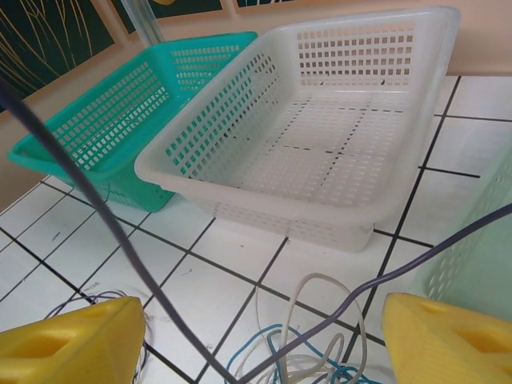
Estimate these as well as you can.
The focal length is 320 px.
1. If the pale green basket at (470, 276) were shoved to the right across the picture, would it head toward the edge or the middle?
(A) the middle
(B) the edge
B
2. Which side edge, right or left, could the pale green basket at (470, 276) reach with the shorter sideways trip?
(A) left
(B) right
B
